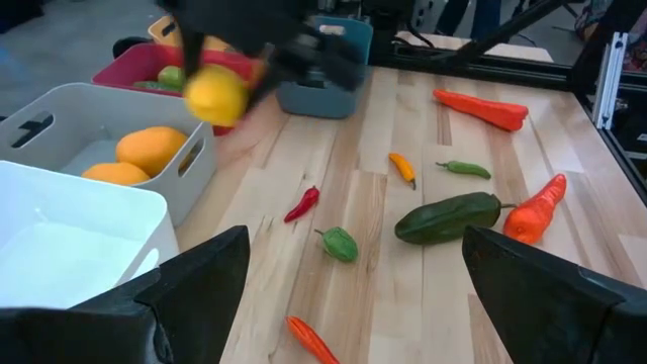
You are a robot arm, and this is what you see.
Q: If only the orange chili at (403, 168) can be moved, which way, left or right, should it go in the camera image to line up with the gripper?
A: left
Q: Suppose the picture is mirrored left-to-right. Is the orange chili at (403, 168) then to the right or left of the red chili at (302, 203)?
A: left
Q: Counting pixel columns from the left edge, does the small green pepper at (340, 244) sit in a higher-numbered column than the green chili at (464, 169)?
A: no
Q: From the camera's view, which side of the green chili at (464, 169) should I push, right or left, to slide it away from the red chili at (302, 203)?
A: left
